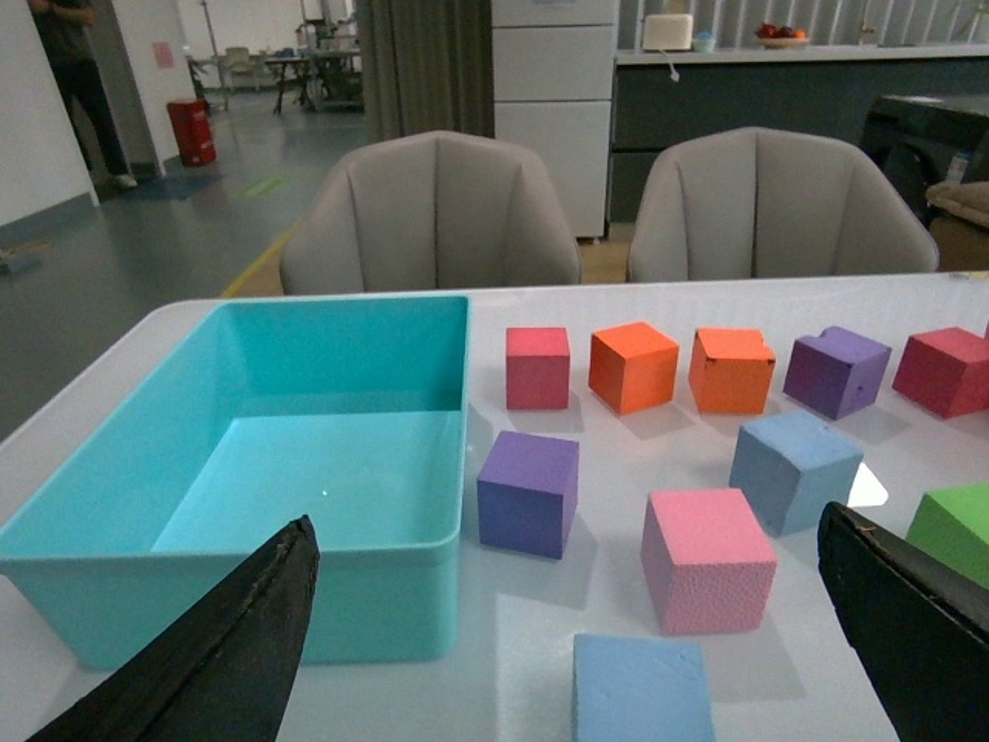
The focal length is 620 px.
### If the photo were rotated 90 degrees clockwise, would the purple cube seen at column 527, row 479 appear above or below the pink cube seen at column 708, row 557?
above

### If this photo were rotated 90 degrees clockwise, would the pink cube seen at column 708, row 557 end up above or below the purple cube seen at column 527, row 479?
below

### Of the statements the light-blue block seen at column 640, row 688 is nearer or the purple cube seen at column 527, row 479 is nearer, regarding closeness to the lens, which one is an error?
the purple cube is nearer

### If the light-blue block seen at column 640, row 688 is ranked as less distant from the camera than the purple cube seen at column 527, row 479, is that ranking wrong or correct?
correct

